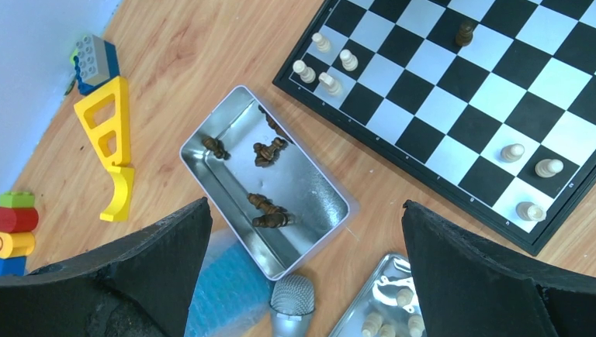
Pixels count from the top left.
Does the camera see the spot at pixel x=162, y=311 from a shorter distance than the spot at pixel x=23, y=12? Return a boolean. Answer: true
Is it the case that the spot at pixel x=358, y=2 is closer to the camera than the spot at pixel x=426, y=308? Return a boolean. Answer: false
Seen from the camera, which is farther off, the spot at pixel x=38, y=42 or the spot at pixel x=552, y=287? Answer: the spot at pixel x=38, y=42
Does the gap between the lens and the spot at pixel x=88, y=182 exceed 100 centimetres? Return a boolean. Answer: false
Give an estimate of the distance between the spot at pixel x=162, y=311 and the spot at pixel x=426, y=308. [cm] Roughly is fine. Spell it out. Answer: nine centimetres
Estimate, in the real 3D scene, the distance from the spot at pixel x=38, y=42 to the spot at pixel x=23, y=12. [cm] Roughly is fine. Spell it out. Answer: four centimetres
